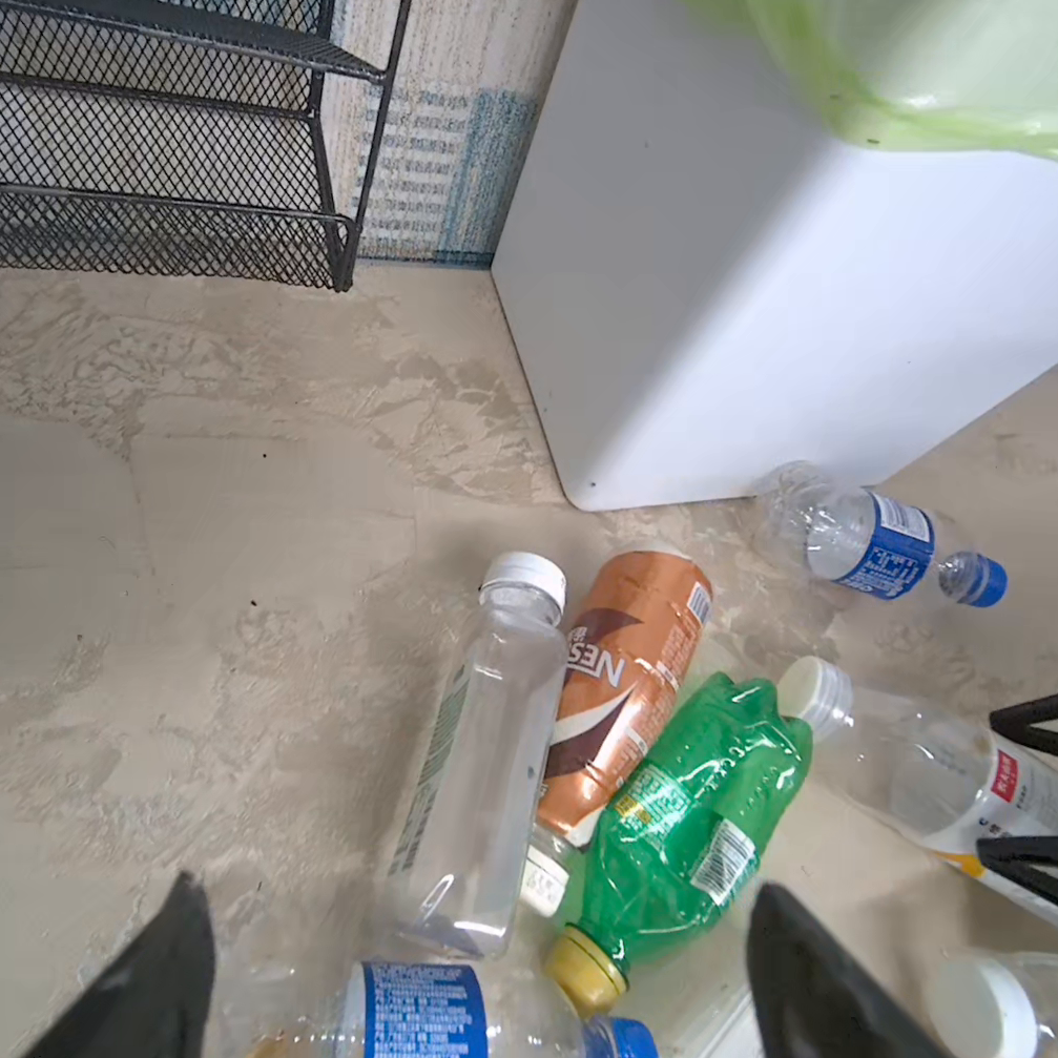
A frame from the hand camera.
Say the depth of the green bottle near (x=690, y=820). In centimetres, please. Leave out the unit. 31.8
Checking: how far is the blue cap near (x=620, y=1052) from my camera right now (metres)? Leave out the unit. 0.256
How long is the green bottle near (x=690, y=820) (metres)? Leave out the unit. 0.151
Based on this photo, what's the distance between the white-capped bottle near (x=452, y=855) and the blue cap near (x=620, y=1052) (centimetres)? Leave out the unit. 9.2
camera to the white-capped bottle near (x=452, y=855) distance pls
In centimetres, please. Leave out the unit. 25.2
